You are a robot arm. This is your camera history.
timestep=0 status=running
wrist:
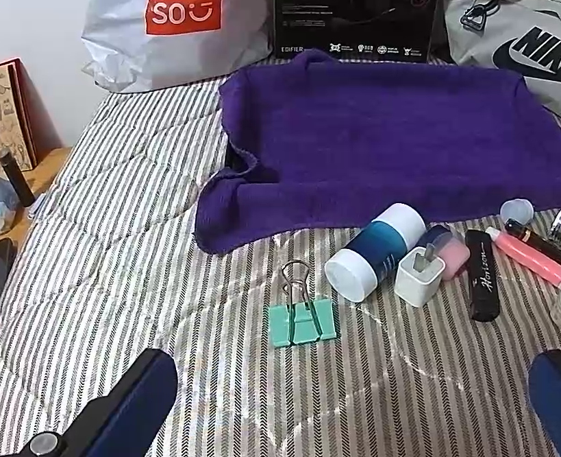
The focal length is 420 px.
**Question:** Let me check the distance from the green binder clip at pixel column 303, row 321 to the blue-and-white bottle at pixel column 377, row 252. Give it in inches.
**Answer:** About 2.6 inches.

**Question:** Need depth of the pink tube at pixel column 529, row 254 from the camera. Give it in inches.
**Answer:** About 11.2 inches.

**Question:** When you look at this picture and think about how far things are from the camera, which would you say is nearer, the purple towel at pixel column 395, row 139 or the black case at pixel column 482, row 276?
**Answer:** The black case.

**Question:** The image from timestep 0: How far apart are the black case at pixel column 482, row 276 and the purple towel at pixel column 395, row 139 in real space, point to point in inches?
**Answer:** About 7.0 inches.

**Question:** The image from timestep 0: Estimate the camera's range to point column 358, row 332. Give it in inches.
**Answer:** About 10.6 inches.

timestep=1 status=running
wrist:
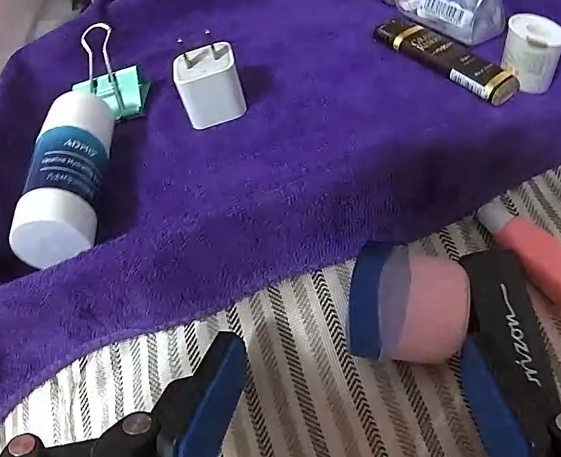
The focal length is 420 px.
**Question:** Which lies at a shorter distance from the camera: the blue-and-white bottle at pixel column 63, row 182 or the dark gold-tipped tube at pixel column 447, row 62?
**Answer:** The blue-and-white bottle.

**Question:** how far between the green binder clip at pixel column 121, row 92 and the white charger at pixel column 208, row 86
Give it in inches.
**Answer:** About 2.4 inches.

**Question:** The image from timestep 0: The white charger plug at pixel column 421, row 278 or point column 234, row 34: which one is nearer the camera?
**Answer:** The white charger plug at pixel column 421, row 278.

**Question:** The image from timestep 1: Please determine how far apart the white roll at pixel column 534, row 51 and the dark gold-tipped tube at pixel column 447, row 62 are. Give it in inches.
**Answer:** About 1.7 inches.

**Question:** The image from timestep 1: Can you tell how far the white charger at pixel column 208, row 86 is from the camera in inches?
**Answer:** About 6.8 inches.

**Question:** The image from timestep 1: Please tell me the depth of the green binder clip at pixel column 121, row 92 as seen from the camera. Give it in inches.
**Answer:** About 8.0 inches.

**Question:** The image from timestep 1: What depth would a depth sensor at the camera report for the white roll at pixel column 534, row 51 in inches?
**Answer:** About 6.1 inches.

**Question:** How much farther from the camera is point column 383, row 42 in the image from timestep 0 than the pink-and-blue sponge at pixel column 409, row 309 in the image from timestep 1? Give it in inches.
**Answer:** 15.7 inches.

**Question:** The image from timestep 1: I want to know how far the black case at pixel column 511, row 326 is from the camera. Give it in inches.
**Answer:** About 4.3 inches.

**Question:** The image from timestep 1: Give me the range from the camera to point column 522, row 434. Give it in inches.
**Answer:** About 2.5 inches.

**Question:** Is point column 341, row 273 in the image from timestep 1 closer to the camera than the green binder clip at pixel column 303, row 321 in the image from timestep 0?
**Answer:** Yep.

